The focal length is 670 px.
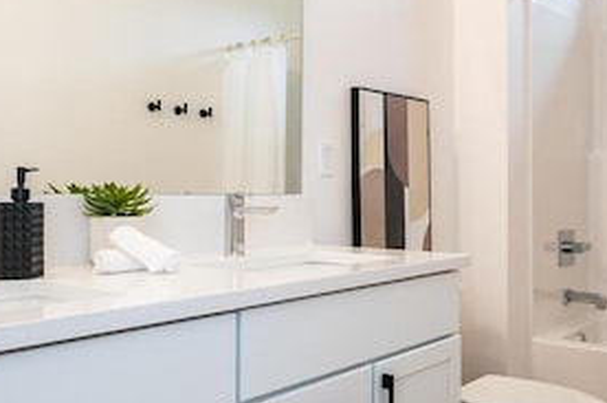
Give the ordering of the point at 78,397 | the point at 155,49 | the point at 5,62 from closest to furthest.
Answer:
the point at 78,397 < the point at 5,62 < the point at 155,49

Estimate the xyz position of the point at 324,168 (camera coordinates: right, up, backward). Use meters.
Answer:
(0.07, 0.10, -2.05)

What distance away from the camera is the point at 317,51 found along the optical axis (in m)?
2.01

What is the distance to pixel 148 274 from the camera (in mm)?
1339

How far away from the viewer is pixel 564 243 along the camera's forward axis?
9.48 ft

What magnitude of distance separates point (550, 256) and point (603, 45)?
43.7 inches

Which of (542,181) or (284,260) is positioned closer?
(284,260)

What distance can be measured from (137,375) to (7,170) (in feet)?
1.98

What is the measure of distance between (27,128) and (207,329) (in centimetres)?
62

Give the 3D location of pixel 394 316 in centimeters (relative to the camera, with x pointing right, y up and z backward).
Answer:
(21, -25, -148)

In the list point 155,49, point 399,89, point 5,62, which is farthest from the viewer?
point 399,89

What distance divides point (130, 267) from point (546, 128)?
6.67 ft

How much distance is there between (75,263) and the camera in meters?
1.46

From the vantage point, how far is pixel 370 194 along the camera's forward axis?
2.19 m

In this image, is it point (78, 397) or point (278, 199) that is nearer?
point (78, 397)

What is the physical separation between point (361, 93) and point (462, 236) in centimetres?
81

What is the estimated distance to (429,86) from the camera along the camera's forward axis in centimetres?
252

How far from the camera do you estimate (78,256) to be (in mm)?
1463

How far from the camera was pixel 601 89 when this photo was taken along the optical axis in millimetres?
3161

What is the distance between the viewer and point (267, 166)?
6.19ft

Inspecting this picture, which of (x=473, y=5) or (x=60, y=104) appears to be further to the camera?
(x=473, y=5)

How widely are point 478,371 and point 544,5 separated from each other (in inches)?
59.7

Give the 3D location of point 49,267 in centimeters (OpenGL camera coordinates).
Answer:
(-51, -13, -142)
